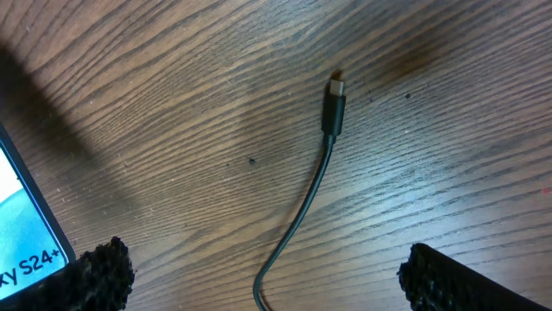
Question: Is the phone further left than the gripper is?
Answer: Yep.

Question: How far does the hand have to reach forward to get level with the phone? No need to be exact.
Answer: 58mm.

